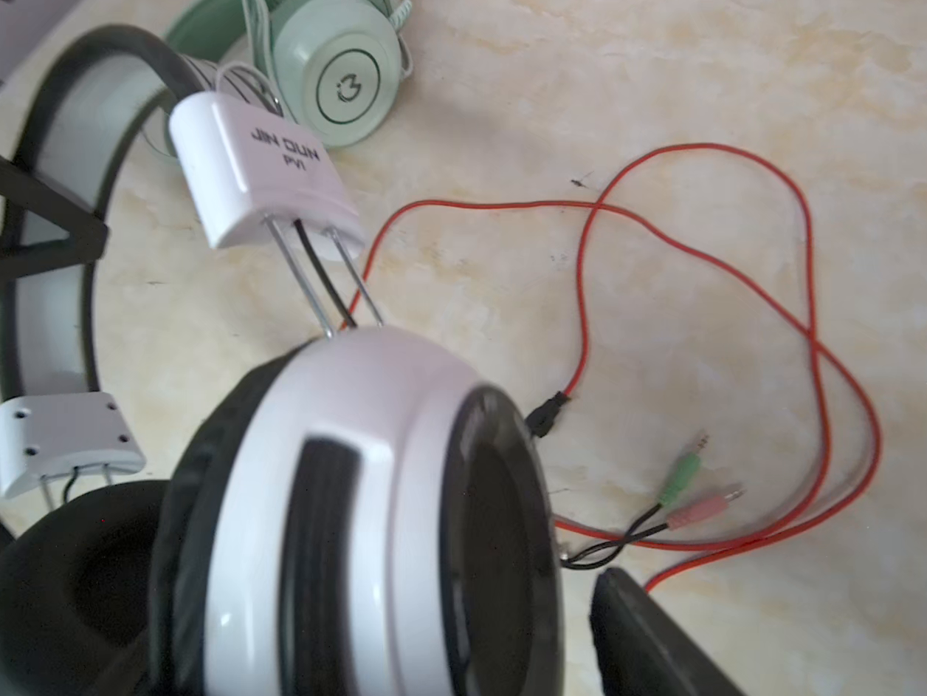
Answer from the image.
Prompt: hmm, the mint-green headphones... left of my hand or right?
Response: left

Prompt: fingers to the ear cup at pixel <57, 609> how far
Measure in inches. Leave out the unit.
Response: 3.9

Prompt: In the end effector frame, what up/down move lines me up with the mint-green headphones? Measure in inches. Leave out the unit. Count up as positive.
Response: 3.4

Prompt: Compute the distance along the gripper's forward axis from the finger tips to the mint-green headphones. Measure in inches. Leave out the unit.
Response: 11.8

